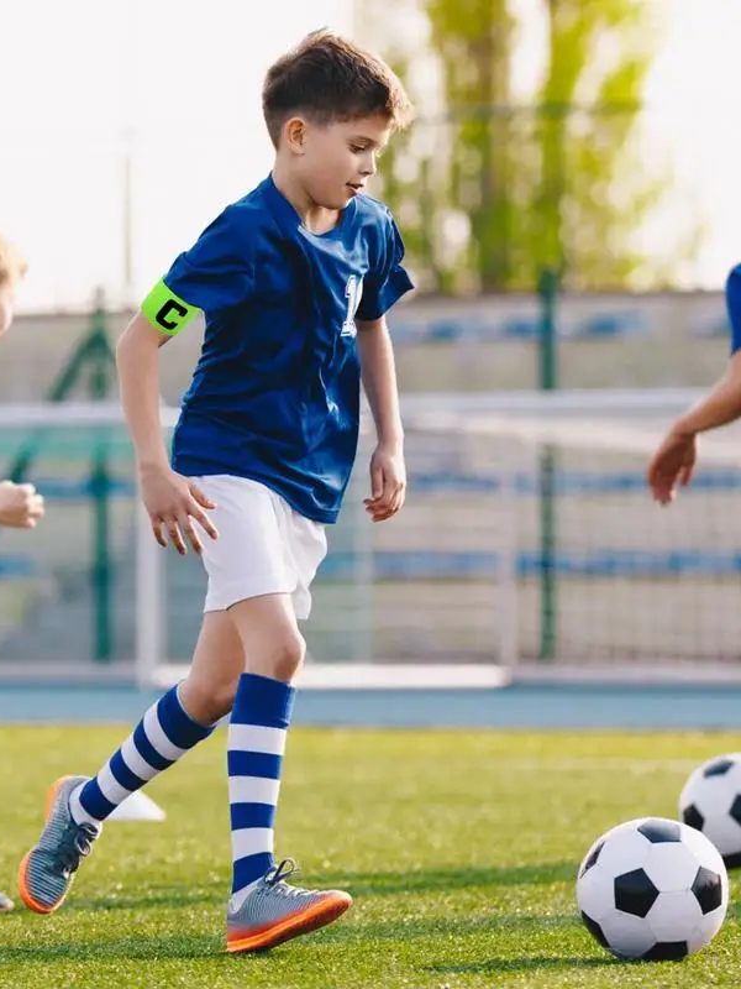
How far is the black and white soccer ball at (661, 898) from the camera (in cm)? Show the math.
Endpoints: (575, 888), (728, 888)
True size ≈ 25.2 cm
Size in the image = 728 - 575 = 153 px
Focal length ≈ 3960 px
Distance from the camera = focal length × true size / size in the image = 3960 × 25.2 / 153 = 652.2 cm
